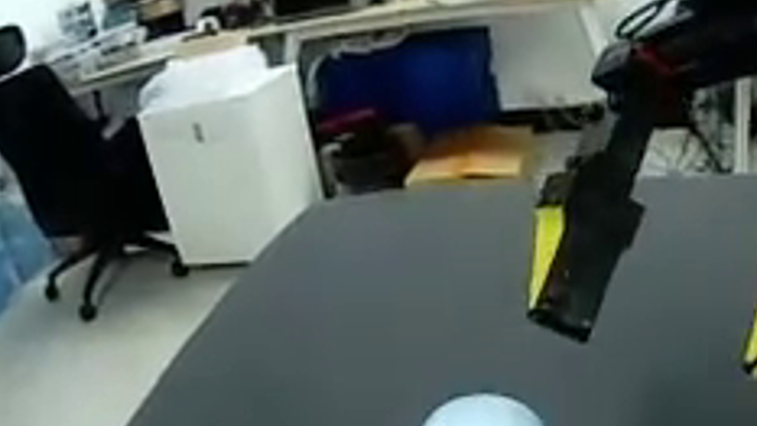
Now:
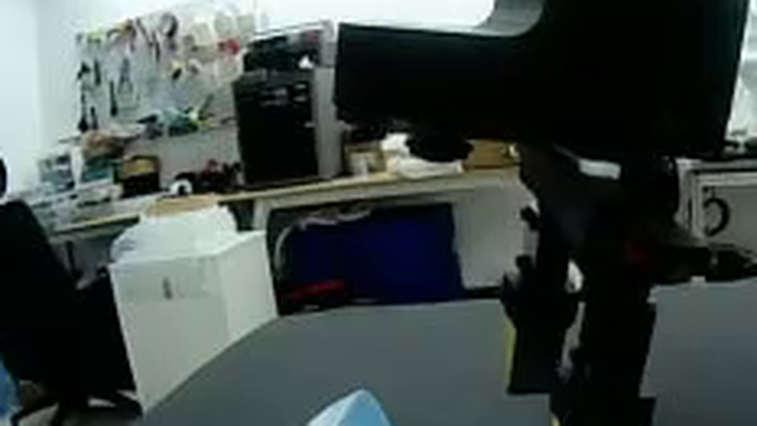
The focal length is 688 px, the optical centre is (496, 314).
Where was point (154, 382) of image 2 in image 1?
[189, 228]
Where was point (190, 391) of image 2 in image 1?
[225, 310]
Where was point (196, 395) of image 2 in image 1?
[235, 312]
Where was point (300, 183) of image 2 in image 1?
[331, 13]
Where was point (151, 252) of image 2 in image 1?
[180, 97]
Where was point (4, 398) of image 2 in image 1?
[40, 255]
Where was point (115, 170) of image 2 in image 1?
[138, 13]
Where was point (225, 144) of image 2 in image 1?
out of view
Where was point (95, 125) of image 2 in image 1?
out of view
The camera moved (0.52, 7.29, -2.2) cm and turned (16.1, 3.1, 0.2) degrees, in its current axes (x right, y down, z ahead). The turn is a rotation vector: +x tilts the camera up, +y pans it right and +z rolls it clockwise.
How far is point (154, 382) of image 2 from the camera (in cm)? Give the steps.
In image 1: (189, 228)
Lens distortion: too large to triangulate
Depth ≈ 218.7 cm
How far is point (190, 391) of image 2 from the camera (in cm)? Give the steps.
In image 1: (225, 310)
Lens distortion: too large to triangulate
Depth ≈ 49.0 cm
